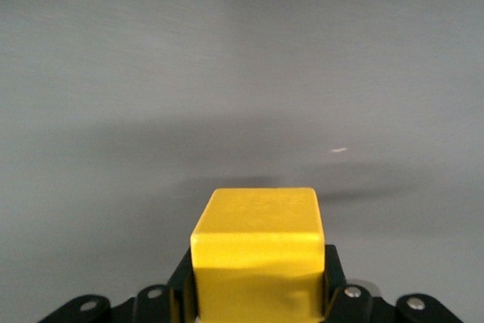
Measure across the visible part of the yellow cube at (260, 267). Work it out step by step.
Actual size: about 4.8 cm
Endpoints: (193, 267), (323, 267)
Size in pixels = 323 - 193 = 130 px
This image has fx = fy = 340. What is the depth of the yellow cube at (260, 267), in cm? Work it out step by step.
Depth = focal length * actual size / size in pixels = 340 * 4.8 / 130 = 12.6 cm
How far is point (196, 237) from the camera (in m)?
0.13
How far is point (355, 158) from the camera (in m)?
0.24
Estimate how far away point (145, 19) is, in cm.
22.2
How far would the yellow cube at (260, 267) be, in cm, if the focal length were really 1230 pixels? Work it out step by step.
Depth = focal length * actual size / size in pixels = 1230 * 4.8 / 130 = 45.4 cm
